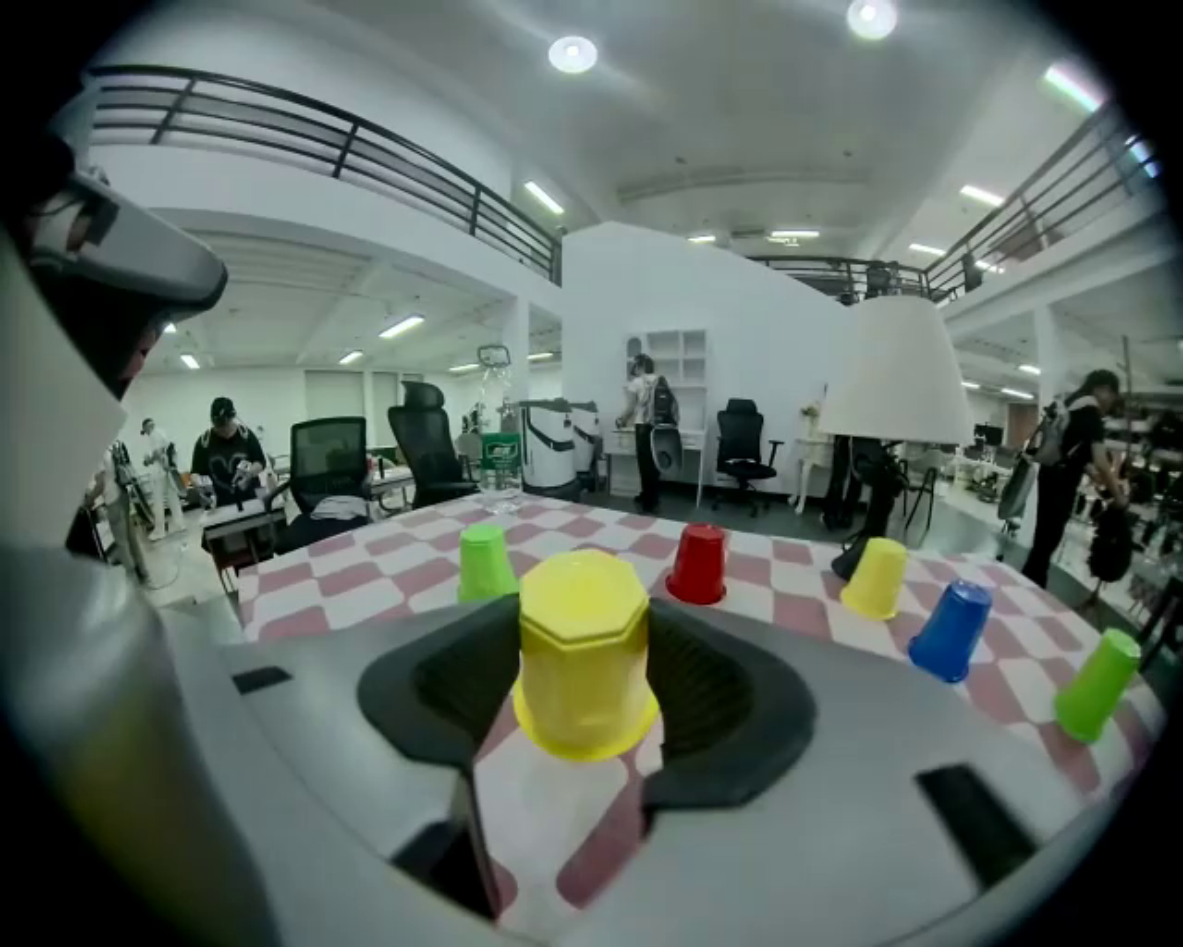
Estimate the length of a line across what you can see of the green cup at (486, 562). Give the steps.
True size ≈ 5.6 cm
Edge pixels: (459, 562), (511, 562)
Size in the image = 511 - 459 = 52 px
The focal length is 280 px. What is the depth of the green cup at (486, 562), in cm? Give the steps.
Depth = focal length · true size / size in the image = 280 · 5.6 / 52 = 30.2 cm
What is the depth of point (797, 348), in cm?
250.4
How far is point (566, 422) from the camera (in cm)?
275.4
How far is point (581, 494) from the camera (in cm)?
321.4
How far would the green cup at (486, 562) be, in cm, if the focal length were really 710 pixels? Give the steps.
Depth = focal length · true size / size in the image = 710 · 5.6 / 52 = 76.5 cm
